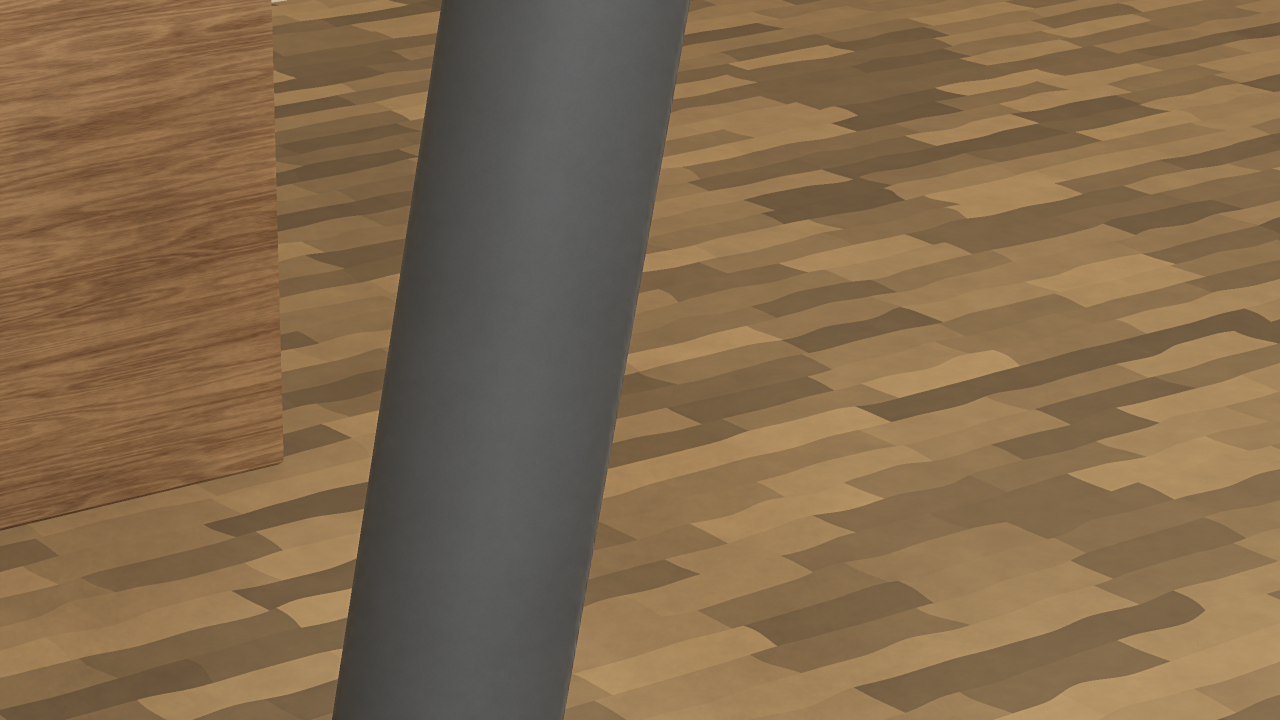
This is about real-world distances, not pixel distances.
The estimated distance from point (567,280) to point (463,120) is 5 centimeters.
The image puts point (1051,694) at a depth of 337 centimeters.
Looking at point (431,14) and point (116,171), the camera sits closer to point (116,171).
Point (595,465) appears at a camera distance of 105 centimeters.
From point (873,525) to point (116,171) it is 85 centimeters.
Along the optical axis, point (873,525) is offset behind point (567,280) by 276 centimeters.
Judging by eye, point (463,120) is 101 centimeters from the camera.
